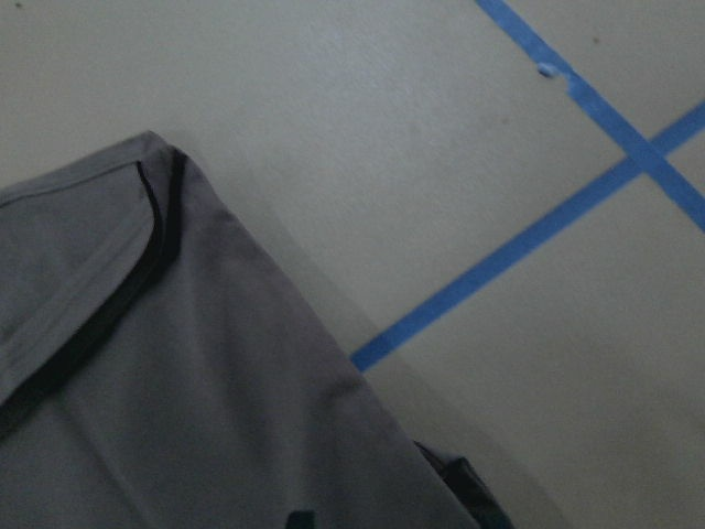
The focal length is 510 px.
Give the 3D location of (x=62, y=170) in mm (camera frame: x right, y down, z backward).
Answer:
(-169, -54, -295)

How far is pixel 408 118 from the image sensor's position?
0.821ft

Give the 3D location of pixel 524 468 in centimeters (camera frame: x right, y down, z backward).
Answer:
(6.9, 8.3, -20.5)

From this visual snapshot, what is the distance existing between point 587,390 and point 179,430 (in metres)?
0.184

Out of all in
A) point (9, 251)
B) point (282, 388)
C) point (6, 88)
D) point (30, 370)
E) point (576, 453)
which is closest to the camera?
point (576, 453)

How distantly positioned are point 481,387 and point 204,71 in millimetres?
223

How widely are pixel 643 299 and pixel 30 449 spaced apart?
301 millimetres

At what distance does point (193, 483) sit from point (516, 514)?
5.61 inches

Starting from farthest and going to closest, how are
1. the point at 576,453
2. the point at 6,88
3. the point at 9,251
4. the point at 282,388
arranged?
the point at 6,88
the point at 9,251
the point at 282,388
the point at 576,453

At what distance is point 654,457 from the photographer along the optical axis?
19.5 cm

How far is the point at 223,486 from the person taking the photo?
23.2 cm

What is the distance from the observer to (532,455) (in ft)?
0.674

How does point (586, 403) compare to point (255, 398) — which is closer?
point (586, 403)

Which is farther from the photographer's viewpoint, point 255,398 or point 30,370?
point 30,370

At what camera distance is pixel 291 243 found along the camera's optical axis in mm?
250

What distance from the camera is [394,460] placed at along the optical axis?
0.214 m

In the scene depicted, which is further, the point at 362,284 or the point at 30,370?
the point at 30,370

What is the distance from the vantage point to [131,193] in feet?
0.910

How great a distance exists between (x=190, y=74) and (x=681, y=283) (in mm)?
266

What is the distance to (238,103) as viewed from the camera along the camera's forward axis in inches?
10.87

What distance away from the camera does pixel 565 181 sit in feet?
0.738

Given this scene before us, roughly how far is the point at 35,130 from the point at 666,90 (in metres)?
0.340

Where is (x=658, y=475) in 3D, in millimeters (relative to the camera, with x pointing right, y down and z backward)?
(116, 81, -194)
